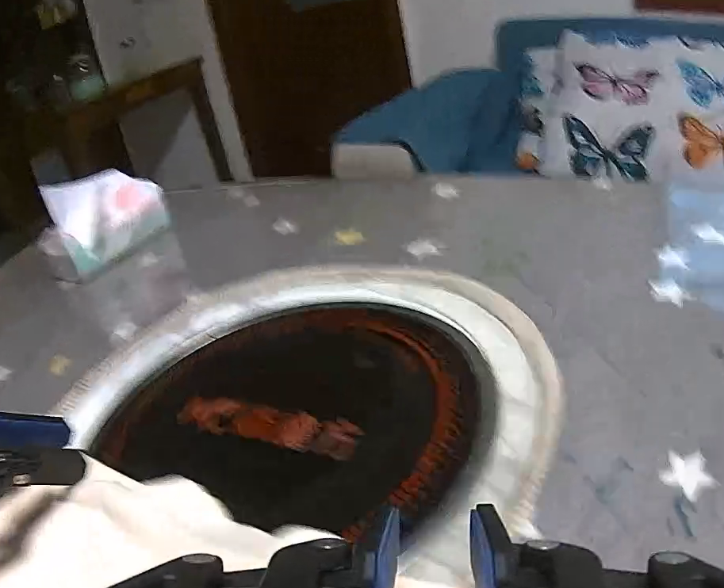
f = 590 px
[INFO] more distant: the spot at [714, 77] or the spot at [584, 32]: spot at [584, 32]
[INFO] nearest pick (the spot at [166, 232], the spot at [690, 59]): spot at [166, 232]
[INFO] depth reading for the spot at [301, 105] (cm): 247
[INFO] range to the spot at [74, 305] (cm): 50
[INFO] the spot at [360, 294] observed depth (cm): 39
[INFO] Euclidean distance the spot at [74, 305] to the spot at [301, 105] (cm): 214
